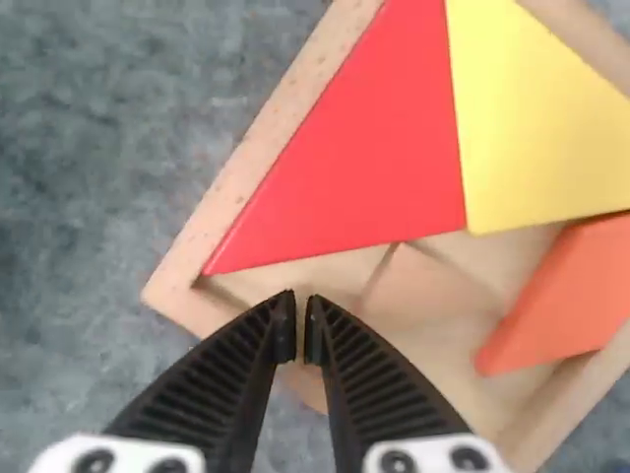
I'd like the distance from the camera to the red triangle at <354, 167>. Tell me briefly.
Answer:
Maybe 10.8 cm.
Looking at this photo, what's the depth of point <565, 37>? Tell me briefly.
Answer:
Somewhere near 10.4 cm.
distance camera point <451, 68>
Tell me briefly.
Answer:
About 10.5 cm.
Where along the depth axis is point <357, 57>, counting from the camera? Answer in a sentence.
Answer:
I'd estimate 10.5 cm.
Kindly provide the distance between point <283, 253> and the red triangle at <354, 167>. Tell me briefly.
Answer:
Straight line: 2.8 cm.
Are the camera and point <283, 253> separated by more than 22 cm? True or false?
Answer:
false
